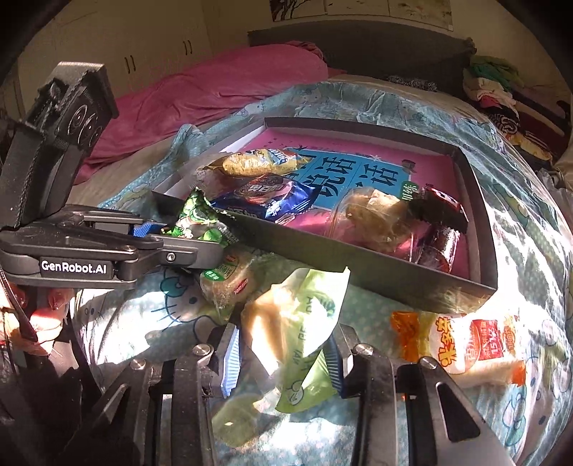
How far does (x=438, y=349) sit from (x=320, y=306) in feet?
0.21

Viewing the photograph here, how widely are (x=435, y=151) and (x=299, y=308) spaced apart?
0.28m

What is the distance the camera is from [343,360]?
0.07 metres

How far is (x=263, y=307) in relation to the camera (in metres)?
0.09

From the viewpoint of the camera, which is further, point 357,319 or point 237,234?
point 237,234

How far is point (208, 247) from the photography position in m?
0.13

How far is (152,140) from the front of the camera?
0.49 m

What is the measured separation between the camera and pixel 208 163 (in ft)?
0.65

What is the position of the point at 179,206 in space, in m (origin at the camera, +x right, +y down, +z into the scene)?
(-0.094, -0.040, 0.181)

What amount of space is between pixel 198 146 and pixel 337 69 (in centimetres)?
192.7

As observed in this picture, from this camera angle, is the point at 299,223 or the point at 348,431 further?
the point at 299,223

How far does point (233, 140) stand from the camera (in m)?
0.28

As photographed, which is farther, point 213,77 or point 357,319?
point 213,77

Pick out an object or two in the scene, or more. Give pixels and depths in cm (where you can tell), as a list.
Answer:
- pale green packet [301,323]: 8.5 cm
- orange-and-white packet [473,344]
- round biscuit pack [229,280]: 13.3 cm
- dark chocolate bar [441,222]: 10.7 cm
- pink quilt [215,86]: 53.1 cm

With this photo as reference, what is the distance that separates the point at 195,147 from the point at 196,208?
0.740ft

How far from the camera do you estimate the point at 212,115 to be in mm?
562

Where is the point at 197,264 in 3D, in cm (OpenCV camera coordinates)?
(-5.3, 0.8, 12.8)

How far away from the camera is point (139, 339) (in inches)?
5.16
